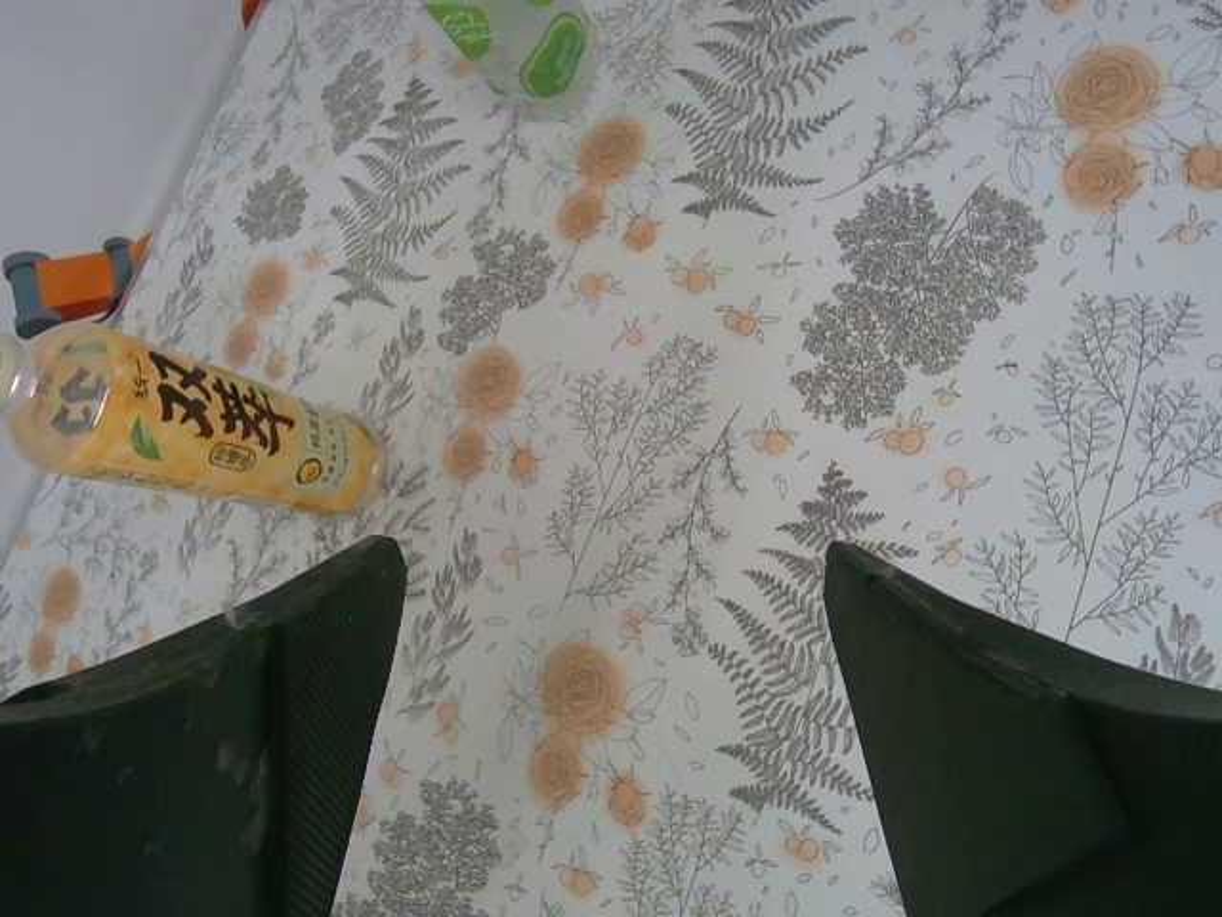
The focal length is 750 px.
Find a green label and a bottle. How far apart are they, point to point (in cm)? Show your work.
Green label: pixel (548, 71), depth ≈ 39.7 cm
Bottle: pixel (100, 402), depth ≈ 28.1 cm
Difference in the image plane ≈ 24.6 cm
Depth difference = 39.7 - 28.1 = 11.6 cm
Distance = sqrt(difference in the image plane^2 + depth difference^2) = sqrt(24.6^2 + 11.6^2) = 27.2 cm
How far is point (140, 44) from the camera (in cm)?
53.6
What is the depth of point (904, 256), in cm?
34.9
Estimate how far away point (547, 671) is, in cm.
37.9
